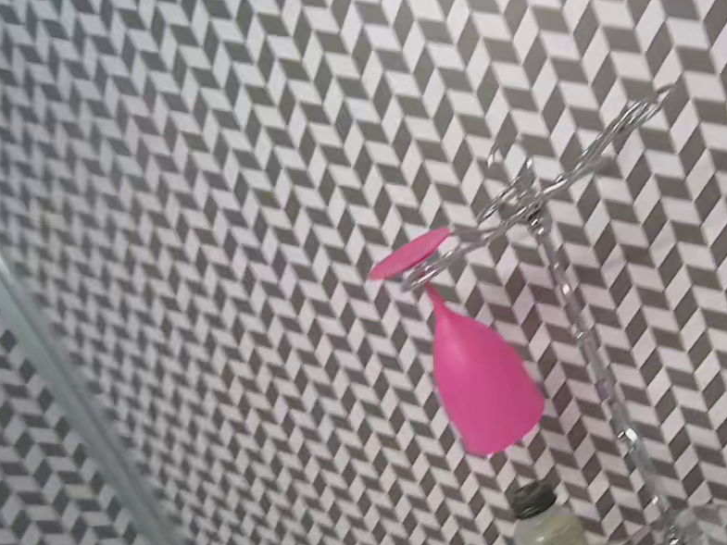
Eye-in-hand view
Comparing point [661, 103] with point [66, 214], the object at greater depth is point [66, 214].
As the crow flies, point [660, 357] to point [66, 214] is 69.3 cm.
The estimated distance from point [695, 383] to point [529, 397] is 16.7 cm.
